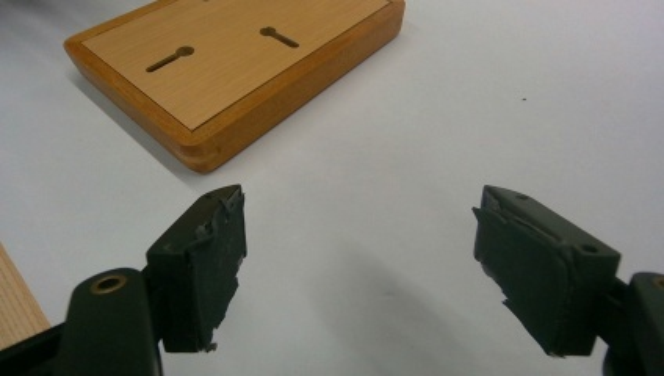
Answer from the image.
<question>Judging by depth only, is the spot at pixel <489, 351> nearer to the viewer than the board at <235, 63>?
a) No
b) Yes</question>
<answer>b)</answer>
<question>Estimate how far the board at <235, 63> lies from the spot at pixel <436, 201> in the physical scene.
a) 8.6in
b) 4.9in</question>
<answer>b)</answer>
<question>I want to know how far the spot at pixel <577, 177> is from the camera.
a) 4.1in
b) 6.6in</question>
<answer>b)</answer>
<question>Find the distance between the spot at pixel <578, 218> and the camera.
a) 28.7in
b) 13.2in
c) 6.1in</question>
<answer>c)</answer>
